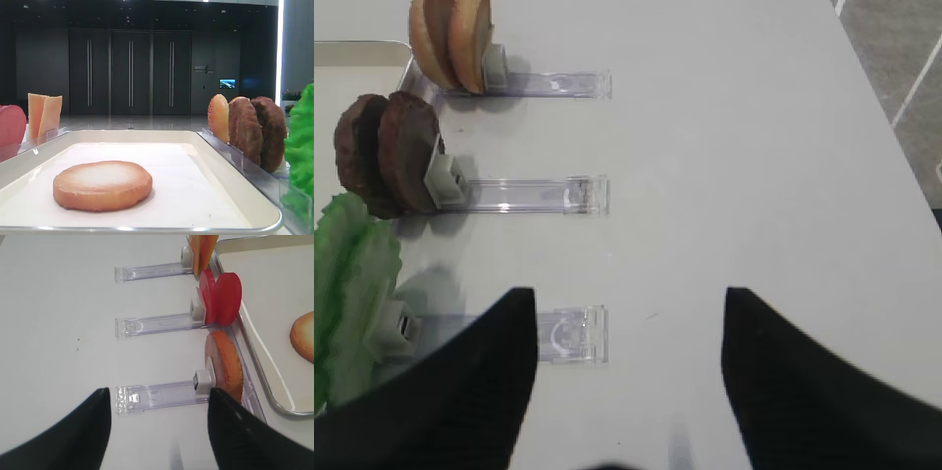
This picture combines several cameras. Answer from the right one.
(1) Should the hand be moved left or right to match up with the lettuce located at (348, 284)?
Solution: left
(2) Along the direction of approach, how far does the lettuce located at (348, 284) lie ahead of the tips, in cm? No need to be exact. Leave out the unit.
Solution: 11
